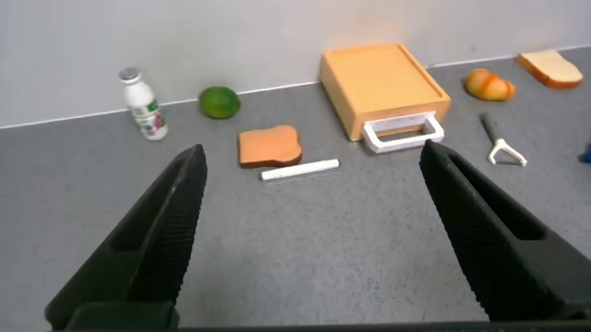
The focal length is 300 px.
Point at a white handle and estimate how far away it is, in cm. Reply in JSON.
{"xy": [380, 147], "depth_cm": 53.4}
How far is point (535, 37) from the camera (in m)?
0.755
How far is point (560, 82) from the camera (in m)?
0.694
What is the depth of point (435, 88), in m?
0.580
